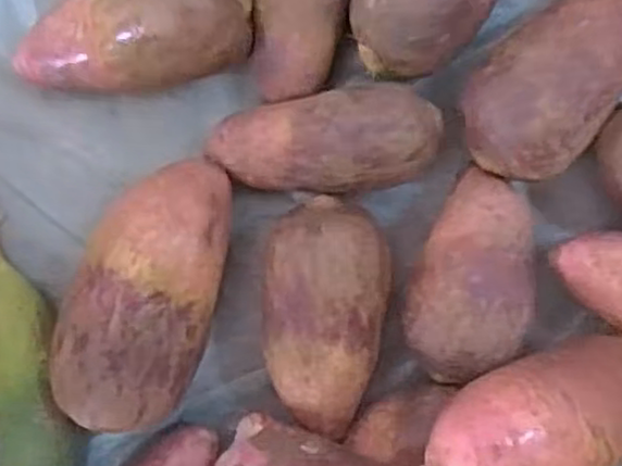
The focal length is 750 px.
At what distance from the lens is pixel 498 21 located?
18.31 inches

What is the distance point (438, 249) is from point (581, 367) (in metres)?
0.099

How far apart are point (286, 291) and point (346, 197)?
0.229 ft

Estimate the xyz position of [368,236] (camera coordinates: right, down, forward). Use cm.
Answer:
(3.2, 0.2, 42.8)

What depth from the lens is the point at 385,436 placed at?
0.454 m

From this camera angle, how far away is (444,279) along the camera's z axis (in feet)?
1.393

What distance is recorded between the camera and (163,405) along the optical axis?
0.425 m

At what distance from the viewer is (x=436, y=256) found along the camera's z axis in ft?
1.410

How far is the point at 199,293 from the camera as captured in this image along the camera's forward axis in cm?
42.7

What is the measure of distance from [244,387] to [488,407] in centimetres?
17.8

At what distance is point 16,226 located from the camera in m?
0.493

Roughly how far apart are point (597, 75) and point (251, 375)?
0.912ft

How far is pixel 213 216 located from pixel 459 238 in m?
0.140

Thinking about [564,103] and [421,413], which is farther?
[421,413]

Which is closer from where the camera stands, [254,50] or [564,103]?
[564,103]

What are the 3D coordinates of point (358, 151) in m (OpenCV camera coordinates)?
(0.026, -0.045, 0.418)

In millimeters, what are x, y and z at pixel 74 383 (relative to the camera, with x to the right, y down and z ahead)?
(-129, 82, 410)

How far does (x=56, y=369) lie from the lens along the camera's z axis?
424 mm

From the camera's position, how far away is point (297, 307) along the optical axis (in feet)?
1.387

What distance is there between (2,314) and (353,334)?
21.5 centimetres
